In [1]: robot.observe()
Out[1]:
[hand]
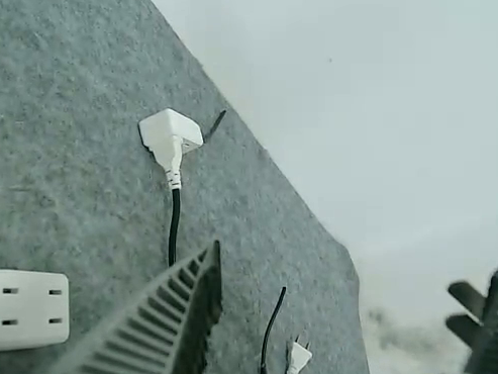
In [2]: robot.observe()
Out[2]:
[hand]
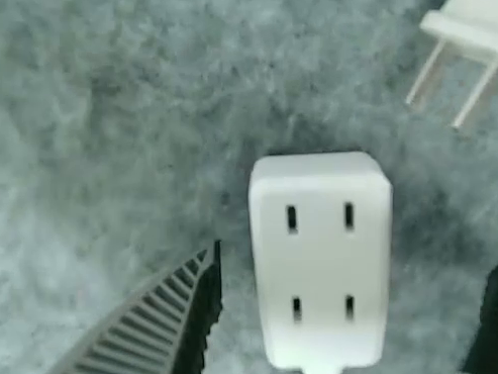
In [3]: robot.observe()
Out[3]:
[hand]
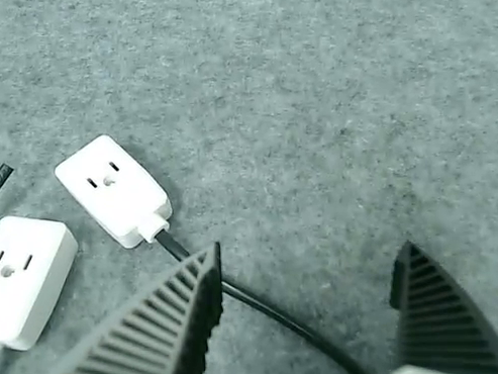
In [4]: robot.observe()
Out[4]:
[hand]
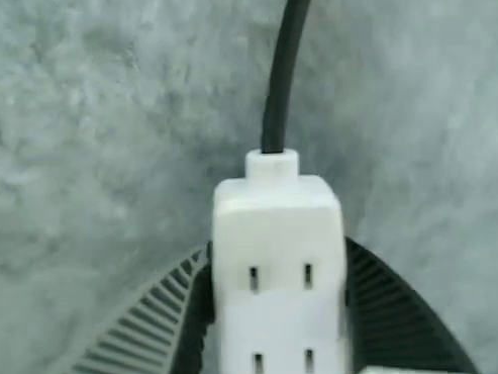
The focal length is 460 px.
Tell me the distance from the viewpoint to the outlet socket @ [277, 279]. Around 10.8 cm
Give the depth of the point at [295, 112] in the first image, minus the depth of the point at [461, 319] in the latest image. 37.2 cm
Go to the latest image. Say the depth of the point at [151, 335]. Around 9.2 cm
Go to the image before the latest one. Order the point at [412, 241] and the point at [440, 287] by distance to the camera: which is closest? The point at [440, 287]
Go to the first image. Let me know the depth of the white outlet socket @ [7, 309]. Around 18.0 cm
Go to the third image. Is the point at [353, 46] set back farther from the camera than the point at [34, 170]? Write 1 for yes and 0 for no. 1
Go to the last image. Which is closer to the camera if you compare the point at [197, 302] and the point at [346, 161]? The point at [197, 302]
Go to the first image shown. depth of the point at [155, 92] Around 38.2 cm
